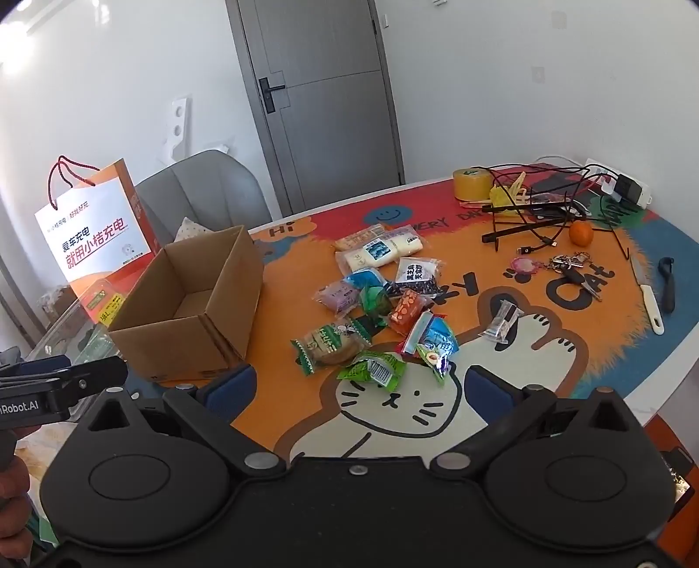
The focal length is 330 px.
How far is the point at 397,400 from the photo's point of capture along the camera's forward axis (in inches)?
11.57

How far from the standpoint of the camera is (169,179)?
924mm

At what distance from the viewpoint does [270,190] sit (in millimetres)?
1965

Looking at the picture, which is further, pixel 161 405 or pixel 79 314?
pixel 79 314

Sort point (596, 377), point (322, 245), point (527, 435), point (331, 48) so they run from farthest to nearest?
point (331, 48) > point (322, 245) > point (596, 377) > point (527, 435)

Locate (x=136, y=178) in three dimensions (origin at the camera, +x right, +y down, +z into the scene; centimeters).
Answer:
(-140.3, -69.1, 162.8)

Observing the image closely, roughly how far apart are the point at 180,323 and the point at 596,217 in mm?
673

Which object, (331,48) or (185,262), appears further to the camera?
(331,48)

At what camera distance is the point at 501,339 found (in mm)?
310

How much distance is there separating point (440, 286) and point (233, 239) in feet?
0.98

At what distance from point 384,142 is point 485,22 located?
1.26m

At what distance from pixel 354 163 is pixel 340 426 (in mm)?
1970

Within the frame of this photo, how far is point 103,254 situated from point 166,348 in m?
0.33

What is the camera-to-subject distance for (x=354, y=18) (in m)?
1.47

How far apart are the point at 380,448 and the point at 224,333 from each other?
19.3 centimetres

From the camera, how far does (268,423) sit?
293mm

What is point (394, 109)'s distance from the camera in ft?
6.12

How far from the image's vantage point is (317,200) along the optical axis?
2.09m

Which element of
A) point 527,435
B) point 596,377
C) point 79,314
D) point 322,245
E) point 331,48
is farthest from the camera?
point 331,48

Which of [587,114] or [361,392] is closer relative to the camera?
[361,392]

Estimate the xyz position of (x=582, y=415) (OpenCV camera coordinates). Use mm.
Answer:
(58, 33, 65)

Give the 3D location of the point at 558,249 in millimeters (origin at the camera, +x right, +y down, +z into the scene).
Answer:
(304, -59, 428)

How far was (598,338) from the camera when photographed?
0.29 meters
